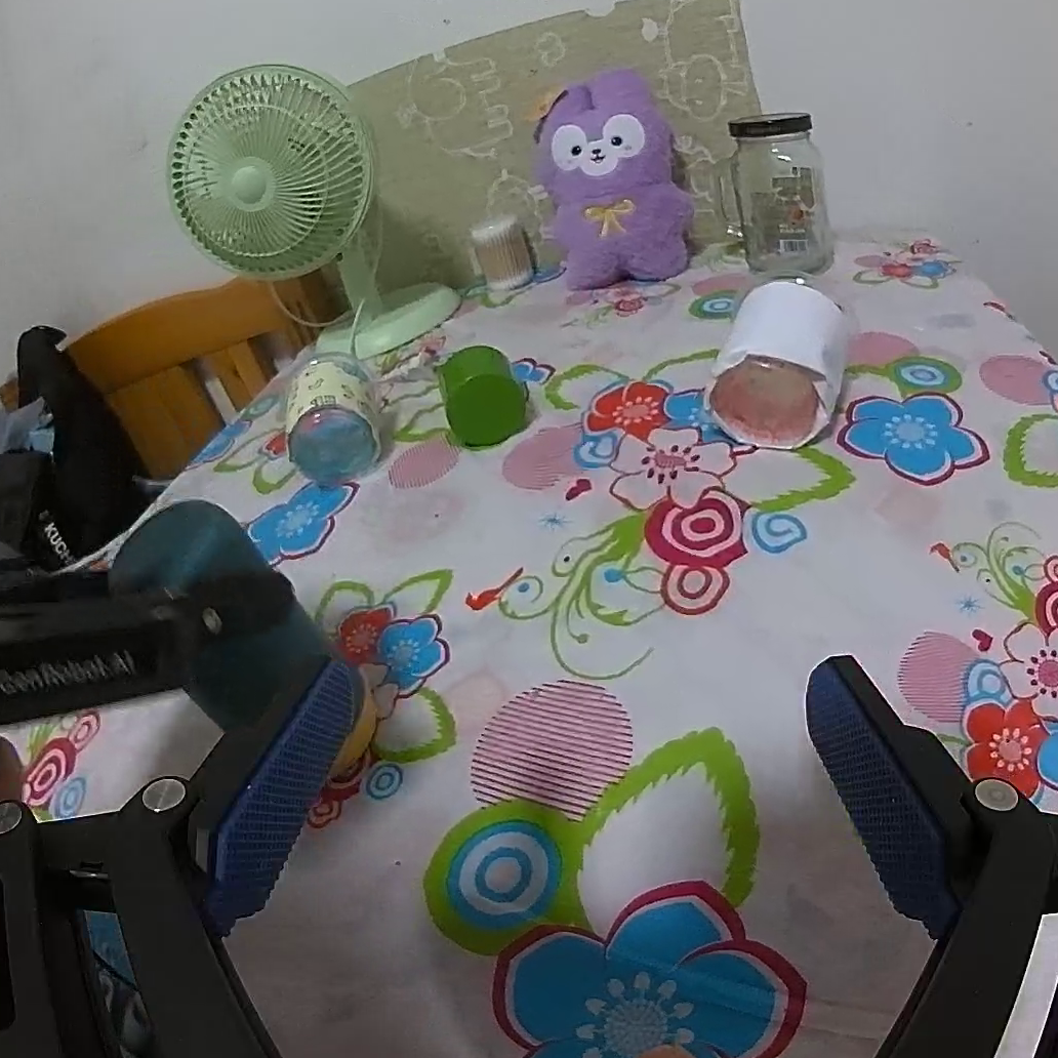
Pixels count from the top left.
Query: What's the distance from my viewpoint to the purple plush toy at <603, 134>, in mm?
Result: 528 millimeters
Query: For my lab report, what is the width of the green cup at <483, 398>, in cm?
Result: 5.0 centimeters
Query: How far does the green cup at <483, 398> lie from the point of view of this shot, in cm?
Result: 37.6 centimeters
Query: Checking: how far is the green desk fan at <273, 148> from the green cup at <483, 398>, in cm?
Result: 33.1 centimeters
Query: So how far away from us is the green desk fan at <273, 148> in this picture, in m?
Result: 0.448 meters
